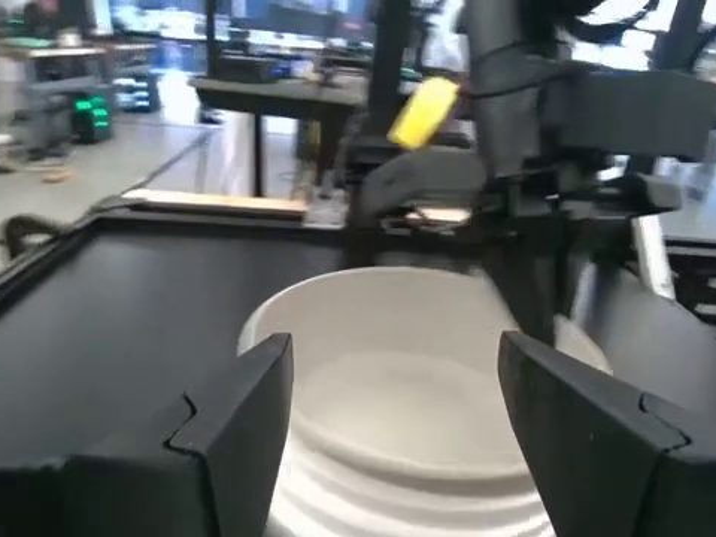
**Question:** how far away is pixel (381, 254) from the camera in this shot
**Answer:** Around 25.2 inches.

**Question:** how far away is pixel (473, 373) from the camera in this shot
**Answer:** Around 10.6 inches.

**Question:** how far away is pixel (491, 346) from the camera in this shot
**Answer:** Around 10.3 inches.

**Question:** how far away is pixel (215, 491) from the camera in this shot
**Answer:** Around 2.4 inches.

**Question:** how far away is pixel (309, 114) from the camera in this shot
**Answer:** Around 43.3 inches.

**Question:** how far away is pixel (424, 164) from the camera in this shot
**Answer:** Around 8.1 inches.

